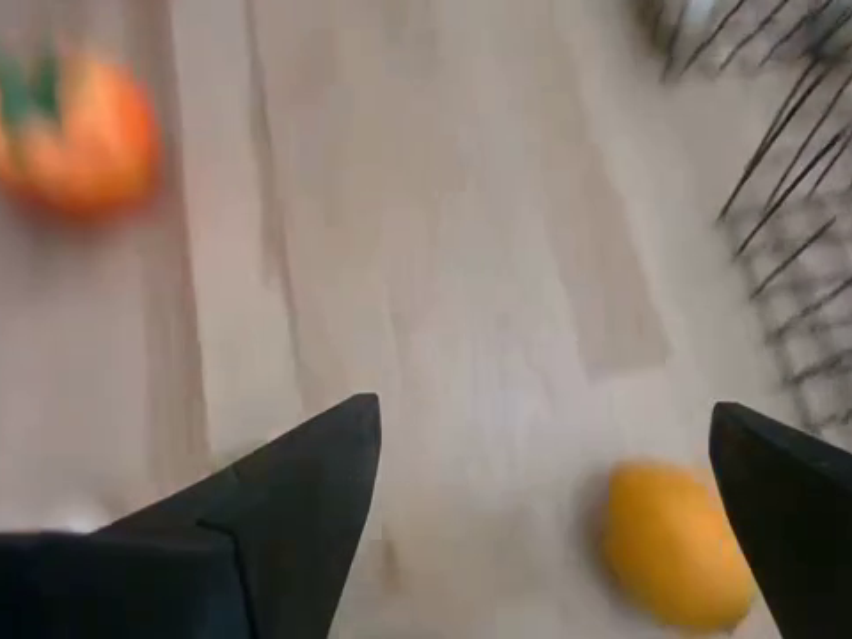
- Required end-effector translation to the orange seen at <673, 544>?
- right 6.0 cm; down 10.9 cm; forward 9.0 cm
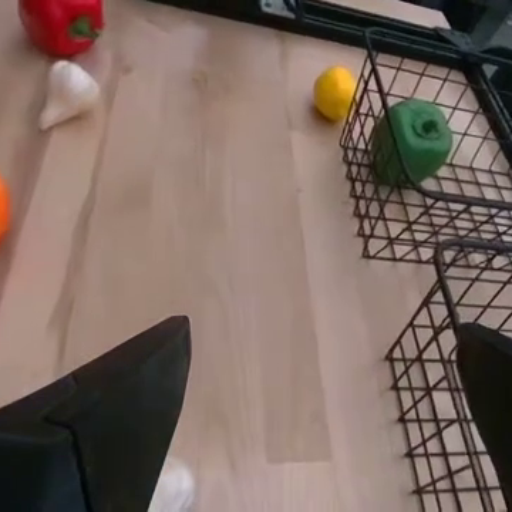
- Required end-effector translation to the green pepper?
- right 11.3 cm; up 0.5 cm; forward 37.0 cm
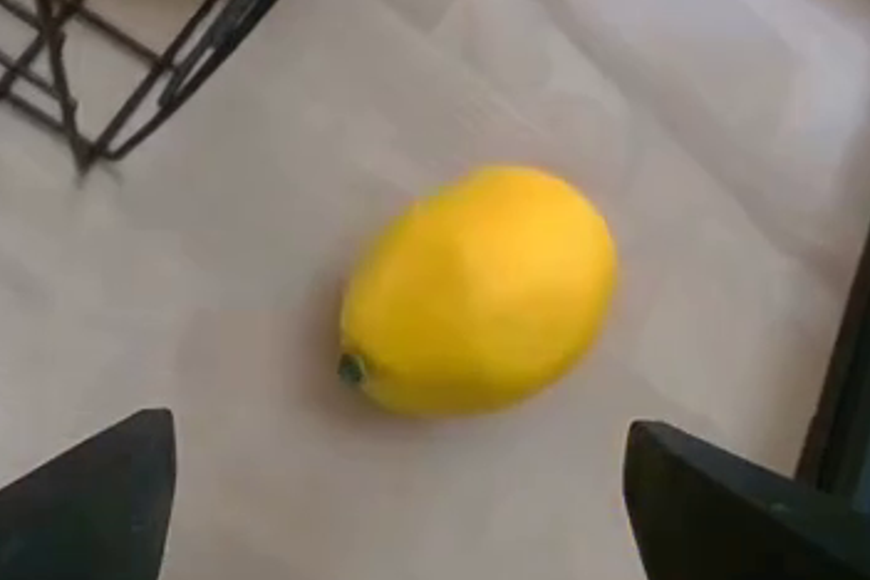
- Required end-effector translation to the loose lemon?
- right 1.7 cm; up 0.5 cm; forward 5.0 cm
